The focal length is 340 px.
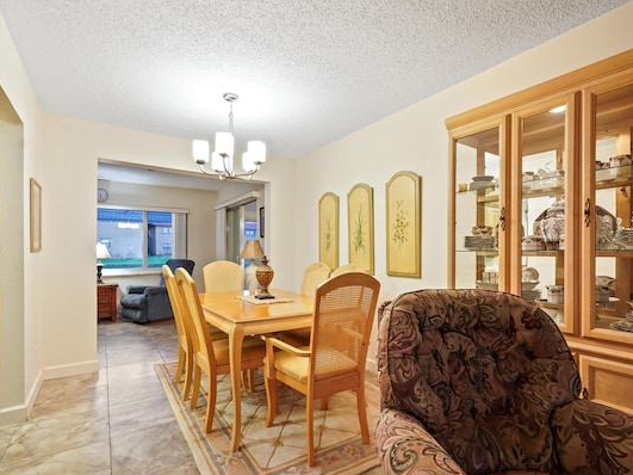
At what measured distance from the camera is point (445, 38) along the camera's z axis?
200cm

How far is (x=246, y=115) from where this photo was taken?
3186mm

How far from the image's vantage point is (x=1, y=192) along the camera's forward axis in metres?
2.32

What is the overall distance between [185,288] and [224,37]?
1559mm

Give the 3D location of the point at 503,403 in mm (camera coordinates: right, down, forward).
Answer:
(709, 629, 1285)

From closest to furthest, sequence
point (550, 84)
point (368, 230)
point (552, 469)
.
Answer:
point (552, 469) < point (550, 84) < point (368, 230)

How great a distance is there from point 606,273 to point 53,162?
168 inches

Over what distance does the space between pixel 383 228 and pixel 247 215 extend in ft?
12.2

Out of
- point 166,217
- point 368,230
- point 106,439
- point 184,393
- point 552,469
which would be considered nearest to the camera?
point 552,469

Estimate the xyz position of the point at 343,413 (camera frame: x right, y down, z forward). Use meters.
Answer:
(0.20, 1.28, 2.50)

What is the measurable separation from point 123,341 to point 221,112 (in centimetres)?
326

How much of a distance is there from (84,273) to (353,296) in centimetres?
285

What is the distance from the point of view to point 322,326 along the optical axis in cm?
191

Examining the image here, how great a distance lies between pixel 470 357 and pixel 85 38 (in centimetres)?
268

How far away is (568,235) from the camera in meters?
1.65

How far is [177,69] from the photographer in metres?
2.37

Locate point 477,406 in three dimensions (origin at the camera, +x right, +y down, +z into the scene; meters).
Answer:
(0.60, 0.63, 1.26)

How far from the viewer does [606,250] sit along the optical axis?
1.58m

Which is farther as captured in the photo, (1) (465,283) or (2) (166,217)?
(2) (166,217)

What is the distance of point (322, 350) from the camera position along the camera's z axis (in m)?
1.95

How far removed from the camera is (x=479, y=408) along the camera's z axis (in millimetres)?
1261

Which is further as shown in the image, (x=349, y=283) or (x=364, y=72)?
(x=364, y=72)

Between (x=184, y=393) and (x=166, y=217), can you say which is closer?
(x=184, y=393)
